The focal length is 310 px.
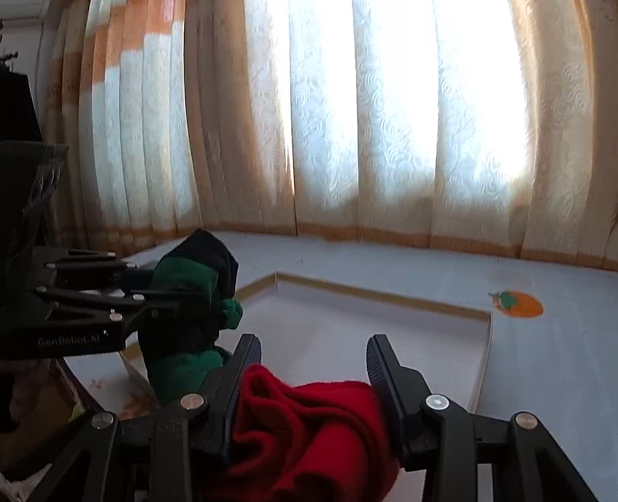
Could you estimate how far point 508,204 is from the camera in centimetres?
45.2

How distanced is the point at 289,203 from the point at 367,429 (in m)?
0.629

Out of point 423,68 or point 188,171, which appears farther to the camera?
point 188,171

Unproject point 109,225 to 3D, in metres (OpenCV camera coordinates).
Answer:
(-0.809, -0.112, 1.072)

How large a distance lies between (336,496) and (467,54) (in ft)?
1.817

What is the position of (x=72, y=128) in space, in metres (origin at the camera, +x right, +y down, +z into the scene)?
(-1.104, -0.588, 1.062)

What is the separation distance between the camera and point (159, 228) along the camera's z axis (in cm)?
87.8

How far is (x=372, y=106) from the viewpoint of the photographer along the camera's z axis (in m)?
0.504

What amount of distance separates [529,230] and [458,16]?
1.267 feet

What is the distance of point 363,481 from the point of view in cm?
7.0

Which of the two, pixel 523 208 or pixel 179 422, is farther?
pixel 523 208

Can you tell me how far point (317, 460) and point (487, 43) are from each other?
1.835 ft

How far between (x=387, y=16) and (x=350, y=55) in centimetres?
10.5

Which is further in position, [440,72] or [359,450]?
[440,72]

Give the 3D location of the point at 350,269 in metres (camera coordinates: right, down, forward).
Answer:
(0.066, 0.029, 0.492)

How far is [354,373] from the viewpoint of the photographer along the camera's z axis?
0.249 m

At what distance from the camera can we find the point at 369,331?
309 mm

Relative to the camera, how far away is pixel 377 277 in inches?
17.64

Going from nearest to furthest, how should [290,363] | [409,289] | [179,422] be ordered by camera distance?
[179,422]
[290,363]
[409,289]

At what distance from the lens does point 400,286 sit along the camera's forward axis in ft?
1.350

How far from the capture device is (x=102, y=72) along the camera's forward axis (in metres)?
0.864

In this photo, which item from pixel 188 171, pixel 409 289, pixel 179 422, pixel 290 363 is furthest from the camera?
pixel 188 171

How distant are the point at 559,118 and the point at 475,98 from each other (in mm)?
147
